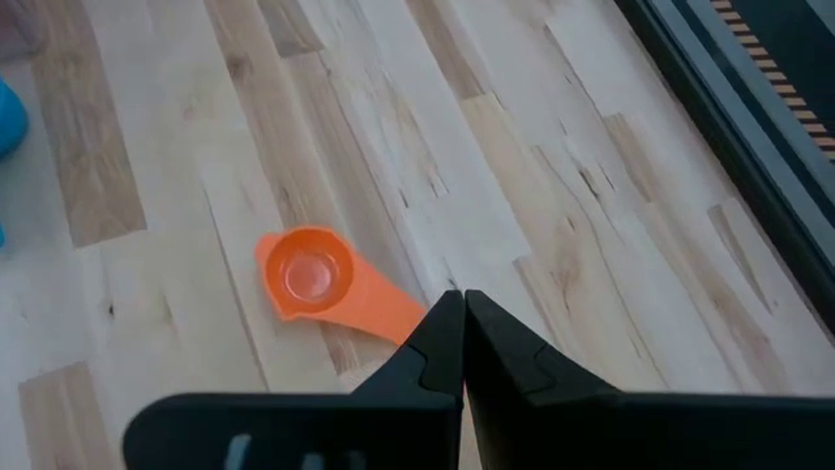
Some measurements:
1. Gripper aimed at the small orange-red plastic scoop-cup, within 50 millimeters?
no
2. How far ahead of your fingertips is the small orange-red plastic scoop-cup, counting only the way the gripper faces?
169 millimeters
